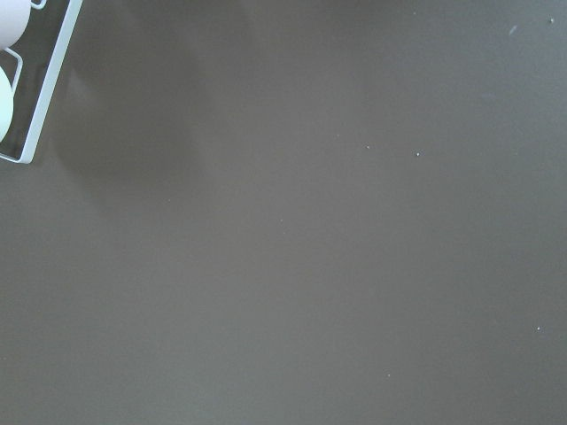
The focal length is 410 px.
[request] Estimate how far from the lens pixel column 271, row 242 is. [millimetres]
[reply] 360 millimetres
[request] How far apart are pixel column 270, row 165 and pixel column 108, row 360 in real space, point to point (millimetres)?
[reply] 227 millimetres
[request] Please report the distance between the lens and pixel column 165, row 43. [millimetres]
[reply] 356 millimetres
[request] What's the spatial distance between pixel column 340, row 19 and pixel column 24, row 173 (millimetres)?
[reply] 306 millimetres
